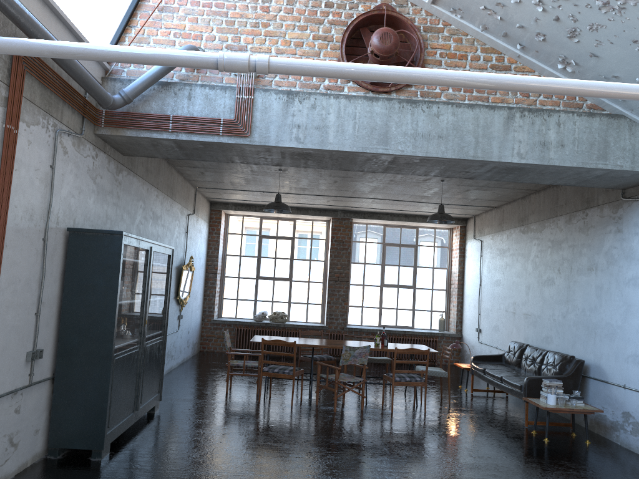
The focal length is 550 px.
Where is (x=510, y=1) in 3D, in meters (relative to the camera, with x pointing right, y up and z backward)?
(1.99, 2.48, -5.77)

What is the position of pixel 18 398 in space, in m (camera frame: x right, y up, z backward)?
(-2.68, -1.42, -4.93)

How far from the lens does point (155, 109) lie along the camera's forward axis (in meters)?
6.33

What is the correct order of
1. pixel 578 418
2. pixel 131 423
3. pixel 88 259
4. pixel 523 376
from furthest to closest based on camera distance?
pixel 523 376
pixel 578 418
pixel 131 423
pixel 88 259

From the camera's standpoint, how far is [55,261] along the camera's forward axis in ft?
18.1

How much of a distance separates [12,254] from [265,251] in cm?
1074

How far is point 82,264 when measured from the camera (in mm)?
5630

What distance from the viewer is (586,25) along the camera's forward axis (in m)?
5.52

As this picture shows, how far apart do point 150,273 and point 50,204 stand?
180cm

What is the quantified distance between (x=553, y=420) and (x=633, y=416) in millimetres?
1650

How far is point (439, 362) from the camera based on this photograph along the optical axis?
14.5 m

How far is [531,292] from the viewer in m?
10.4

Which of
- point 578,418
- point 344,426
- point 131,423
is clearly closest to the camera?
point 131,423

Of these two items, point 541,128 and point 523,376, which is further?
point 523,376

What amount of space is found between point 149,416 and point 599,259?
22.1ft

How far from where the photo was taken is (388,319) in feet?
50.3

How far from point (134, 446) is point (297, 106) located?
4.19m

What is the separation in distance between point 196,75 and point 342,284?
8915 millimetres

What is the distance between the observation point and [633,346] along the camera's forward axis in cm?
718

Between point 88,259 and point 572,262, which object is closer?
point 88,259

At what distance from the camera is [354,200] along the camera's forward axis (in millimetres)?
12903

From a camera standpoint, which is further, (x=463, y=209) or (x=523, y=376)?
(x=463, y=209)

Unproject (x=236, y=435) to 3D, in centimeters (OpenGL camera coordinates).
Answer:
(-101, -237, -669)
